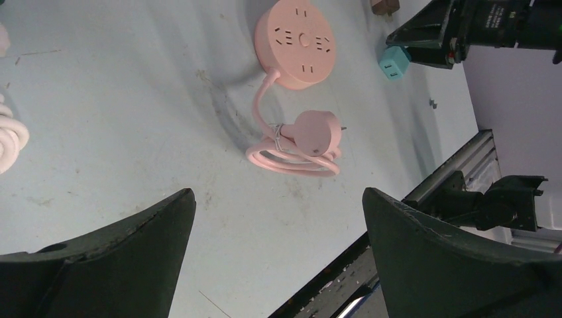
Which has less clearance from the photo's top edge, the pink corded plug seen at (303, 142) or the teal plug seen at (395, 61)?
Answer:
the teal plug
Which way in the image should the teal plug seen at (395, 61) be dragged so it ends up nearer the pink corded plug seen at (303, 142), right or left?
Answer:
left
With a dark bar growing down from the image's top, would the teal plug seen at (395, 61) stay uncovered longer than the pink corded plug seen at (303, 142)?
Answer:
no
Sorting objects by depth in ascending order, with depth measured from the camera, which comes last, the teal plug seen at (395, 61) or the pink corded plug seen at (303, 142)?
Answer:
the teal plug
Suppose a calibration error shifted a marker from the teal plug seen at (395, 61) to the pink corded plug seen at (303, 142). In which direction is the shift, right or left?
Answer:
left
